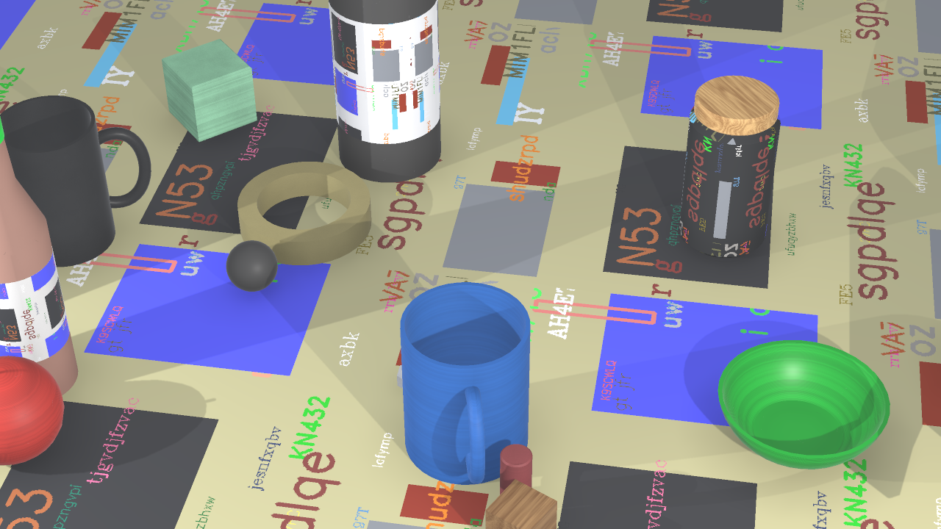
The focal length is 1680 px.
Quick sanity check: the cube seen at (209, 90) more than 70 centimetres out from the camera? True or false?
true
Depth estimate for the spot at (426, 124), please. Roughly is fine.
140 centimetres
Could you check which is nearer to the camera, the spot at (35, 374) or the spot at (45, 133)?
the spot at (35, 374)
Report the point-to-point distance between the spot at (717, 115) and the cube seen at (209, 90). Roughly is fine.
45 centimetres
